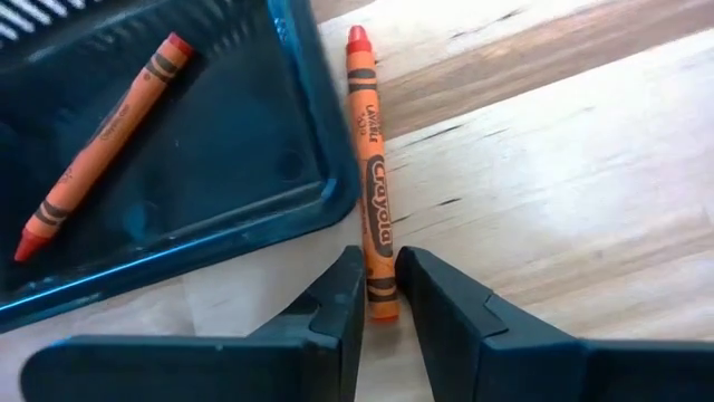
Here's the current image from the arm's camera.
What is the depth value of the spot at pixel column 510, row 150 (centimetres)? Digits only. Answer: 10
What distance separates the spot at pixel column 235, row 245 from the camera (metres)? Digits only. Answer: 0.11
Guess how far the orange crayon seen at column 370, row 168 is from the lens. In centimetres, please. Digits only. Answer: 10
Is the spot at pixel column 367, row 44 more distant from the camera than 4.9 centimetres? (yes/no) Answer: yes
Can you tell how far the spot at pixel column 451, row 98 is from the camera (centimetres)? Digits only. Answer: 10
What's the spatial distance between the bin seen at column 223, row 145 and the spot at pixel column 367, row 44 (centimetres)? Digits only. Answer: 5
